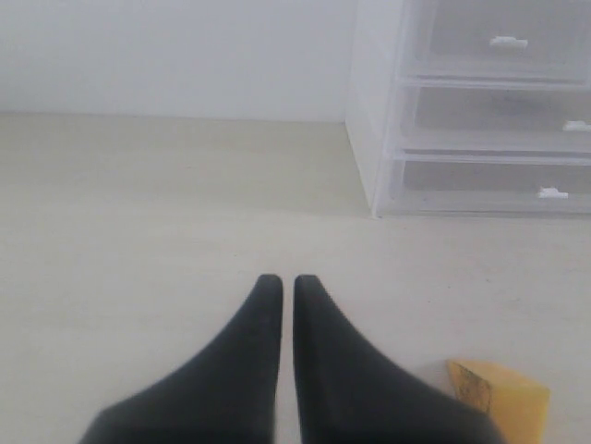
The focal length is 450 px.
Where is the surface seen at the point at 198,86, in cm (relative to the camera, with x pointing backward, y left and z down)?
(-64.4, 13.5, -16.2)

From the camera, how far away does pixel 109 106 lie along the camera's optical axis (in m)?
0.66

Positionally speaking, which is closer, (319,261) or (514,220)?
(319,261)

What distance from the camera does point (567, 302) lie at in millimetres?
386

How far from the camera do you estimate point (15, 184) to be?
50.6cm

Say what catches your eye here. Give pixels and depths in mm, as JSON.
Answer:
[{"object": "sponge", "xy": [499, 400], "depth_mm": 264}]

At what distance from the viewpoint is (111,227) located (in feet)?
1.47

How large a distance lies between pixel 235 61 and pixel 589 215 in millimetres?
466

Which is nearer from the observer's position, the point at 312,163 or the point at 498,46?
the point at 498,46

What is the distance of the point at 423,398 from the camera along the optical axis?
6.3cm

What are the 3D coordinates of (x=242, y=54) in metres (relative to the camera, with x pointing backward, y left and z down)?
(-0.620, 0.070, -0.200)

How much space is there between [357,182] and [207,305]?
0.814 feet

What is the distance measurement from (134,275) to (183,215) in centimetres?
9.4

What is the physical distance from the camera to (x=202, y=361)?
0.242ft

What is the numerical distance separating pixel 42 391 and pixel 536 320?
14.34 inches

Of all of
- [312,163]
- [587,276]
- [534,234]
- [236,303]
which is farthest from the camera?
[312,163]

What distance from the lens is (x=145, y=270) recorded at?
1.305ft

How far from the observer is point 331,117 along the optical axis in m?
0.67
